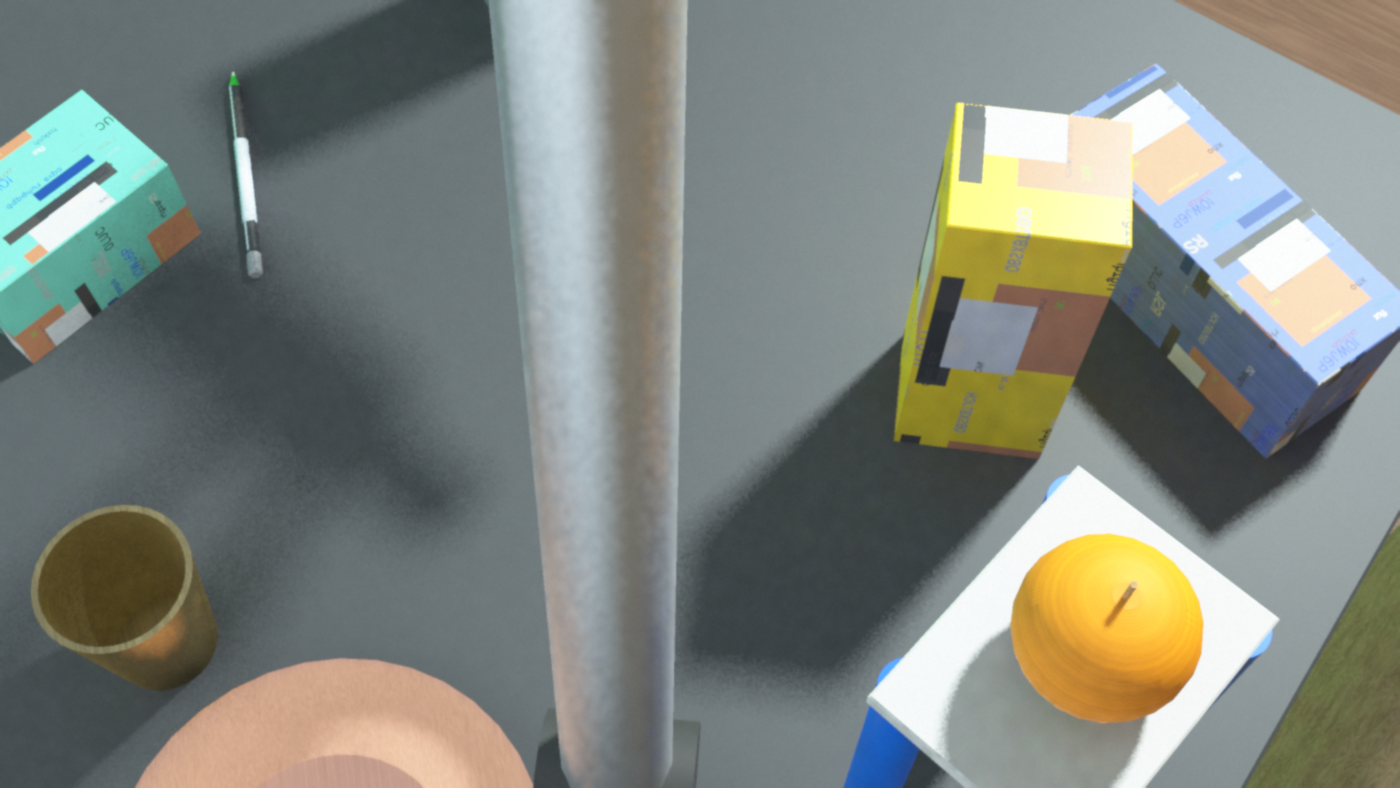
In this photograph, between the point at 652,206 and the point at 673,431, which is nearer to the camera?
the point at 652,206

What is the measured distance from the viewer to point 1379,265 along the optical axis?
0.887 m

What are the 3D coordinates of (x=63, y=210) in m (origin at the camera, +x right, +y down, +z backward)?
(-0.326, -0.094, -0.822)

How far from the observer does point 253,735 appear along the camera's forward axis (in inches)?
29.41

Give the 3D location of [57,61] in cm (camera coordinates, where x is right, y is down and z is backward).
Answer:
(-38.1, -19.7, -95.1)

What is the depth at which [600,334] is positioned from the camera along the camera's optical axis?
38.6 cm

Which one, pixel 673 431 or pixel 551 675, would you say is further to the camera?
pixel 551 675

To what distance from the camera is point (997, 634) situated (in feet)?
1.895

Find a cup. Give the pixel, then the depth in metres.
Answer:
(126,596), 0.772 metres

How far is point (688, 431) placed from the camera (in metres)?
0.836

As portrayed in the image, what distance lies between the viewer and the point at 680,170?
366mm

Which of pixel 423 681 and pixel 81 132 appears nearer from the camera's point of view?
pixel 423 681

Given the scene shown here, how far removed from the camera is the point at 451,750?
0.744m

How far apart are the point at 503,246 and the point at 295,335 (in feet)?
0.403

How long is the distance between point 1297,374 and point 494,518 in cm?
40.0

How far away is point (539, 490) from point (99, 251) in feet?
1.567

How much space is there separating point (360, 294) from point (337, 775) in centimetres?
26.6

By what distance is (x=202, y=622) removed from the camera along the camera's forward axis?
741 mm
